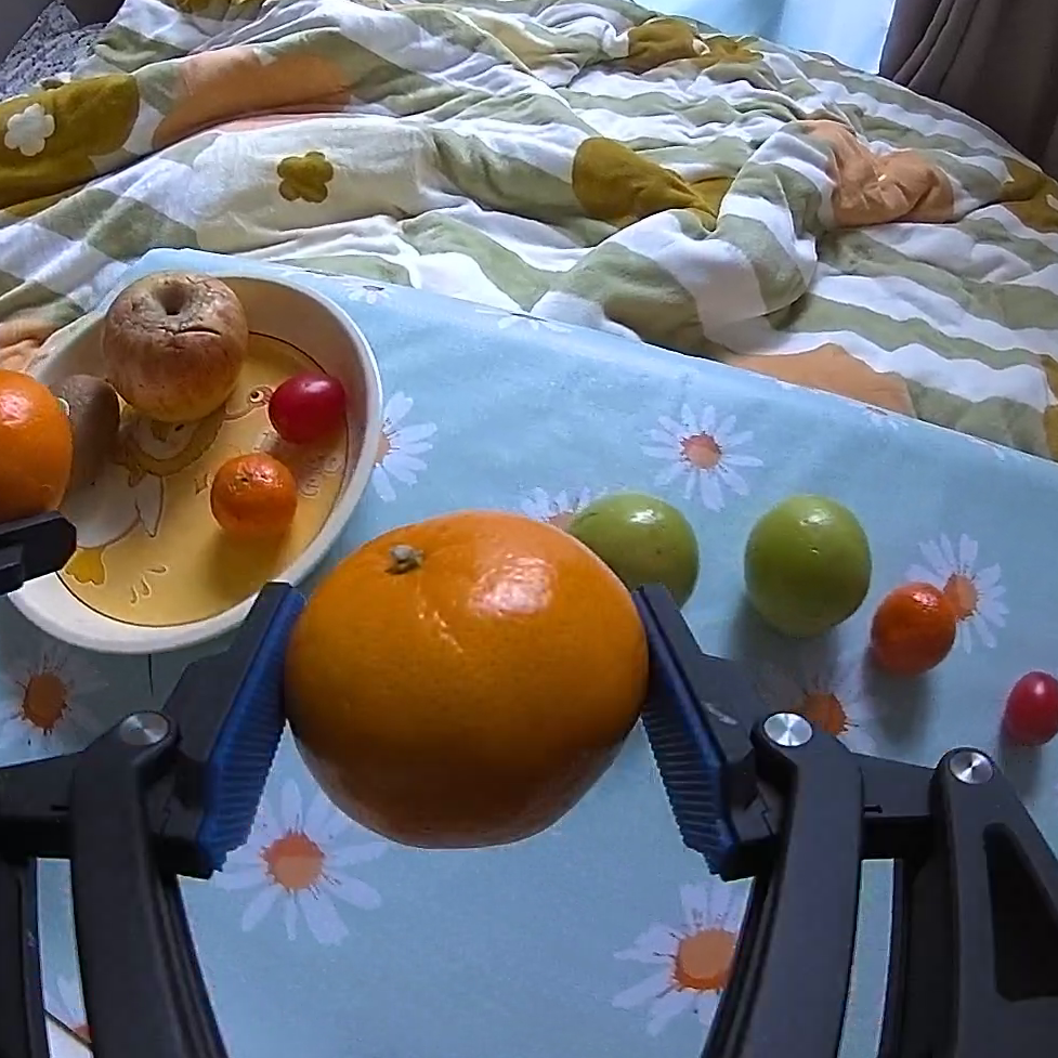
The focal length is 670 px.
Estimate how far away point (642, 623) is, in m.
0.10
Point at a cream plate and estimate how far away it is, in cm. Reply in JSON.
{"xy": [154, 573], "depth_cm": 26.2}
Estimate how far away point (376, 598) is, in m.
0.09
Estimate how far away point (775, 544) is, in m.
0.22
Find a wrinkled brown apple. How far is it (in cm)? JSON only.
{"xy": [172, 329], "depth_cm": 26.3}
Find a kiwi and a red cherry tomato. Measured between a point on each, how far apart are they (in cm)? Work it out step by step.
Kiwi: at (93, 407), depth ≈ 28.2 cm
Red cherry tomato: at (304, 407), depth ≈ 28.0 cm
Gap in the image plane ≈ 10.7 cm
Depth gap = 28.2 - 28.0 = 0.2 cm
Straight-line distance = sqrt(gap in the image plane^2 + depth gap^2) = sqrt(10.7^2 + 0.2^2) = 10.7 cm
